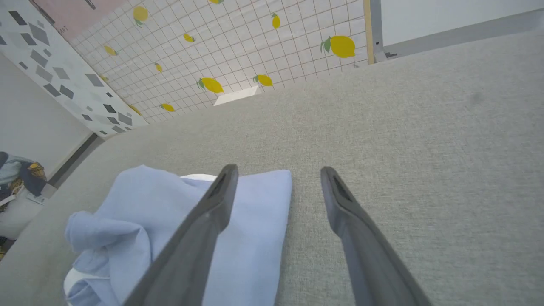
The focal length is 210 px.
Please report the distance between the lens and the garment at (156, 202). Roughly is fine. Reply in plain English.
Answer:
It's roughly 220 millimetres from the lens.
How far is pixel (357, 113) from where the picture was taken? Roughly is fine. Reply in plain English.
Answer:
I'd estimate 259 millimetres.
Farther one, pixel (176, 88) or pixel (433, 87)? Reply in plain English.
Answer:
Pixel (176, 88) is deeper.
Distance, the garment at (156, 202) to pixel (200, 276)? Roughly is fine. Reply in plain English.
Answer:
I get 187 millimetres.
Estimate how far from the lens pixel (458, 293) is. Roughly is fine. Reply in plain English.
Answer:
I'd say 123 millimetres.
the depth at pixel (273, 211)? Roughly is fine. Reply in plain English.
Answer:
It's roughly 186 millimetres from the lens.
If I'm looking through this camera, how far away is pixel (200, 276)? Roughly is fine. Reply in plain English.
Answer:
The depth is 63 millimetres.
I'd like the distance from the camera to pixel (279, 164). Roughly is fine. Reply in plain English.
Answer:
I'd estimate 248 millimetres.
